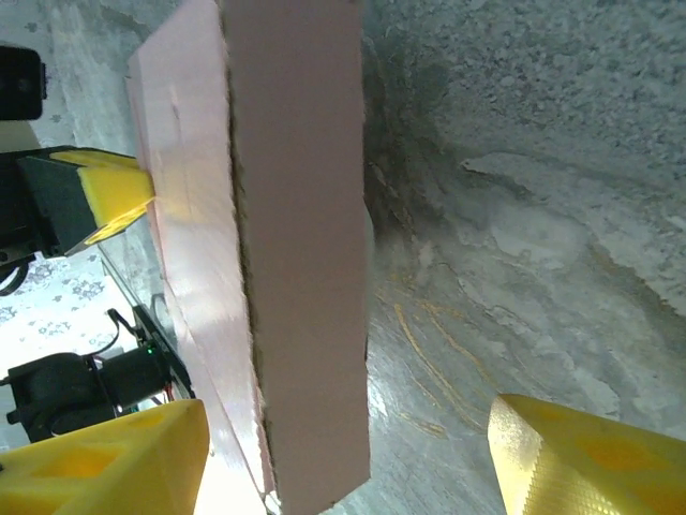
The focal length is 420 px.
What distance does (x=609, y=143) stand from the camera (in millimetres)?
88

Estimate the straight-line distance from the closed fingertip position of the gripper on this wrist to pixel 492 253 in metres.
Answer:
0.060

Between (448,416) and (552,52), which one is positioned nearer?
(552,52)

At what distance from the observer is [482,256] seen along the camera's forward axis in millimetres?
121

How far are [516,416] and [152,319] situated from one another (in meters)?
0.533

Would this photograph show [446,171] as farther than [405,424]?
No

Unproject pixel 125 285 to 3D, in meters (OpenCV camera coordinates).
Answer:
(-0.323, 0.041, 0.616)

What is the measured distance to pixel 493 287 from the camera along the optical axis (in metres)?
0.121

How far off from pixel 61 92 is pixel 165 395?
44.2 centimetres

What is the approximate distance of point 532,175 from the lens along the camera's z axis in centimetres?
10.3

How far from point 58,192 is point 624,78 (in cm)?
27.3

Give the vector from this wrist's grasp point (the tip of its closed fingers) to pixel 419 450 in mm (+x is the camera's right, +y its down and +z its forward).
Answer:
(30, 43, 77)

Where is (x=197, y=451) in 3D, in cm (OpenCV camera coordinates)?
(-3.1, 4.1, 8.9)

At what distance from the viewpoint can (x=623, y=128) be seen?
0.086 meters

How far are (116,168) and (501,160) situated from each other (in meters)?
0.220

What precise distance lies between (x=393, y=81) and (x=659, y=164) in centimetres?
7.5

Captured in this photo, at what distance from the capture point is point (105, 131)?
0.442m

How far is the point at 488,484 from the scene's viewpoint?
0.476ft

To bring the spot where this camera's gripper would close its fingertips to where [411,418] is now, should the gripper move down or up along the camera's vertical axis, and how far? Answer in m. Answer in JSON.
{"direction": "down", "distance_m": 0.030}

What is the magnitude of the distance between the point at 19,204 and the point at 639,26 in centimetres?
30.3

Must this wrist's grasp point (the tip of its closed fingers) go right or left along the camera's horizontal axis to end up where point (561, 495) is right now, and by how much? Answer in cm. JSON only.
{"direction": "right", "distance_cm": 3.3}

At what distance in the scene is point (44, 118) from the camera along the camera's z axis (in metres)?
0.581

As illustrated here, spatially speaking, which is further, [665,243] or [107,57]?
[107,57]

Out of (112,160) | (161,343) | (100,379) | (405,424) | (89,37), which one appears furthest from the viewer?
(161,343)

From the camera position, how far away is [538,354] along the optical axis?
0.116 meters

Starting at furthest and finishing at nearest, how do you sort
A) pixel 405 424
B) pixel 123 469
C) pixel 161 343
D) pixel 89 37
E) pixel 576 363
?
pixel 161 343 → pixel 89 37 → pixel 405 424 → pixel 576 363 → pixel 123 469

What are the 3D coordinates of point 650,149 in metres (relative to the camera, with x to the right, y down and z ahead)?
(0.061, -0.022, 0.083)
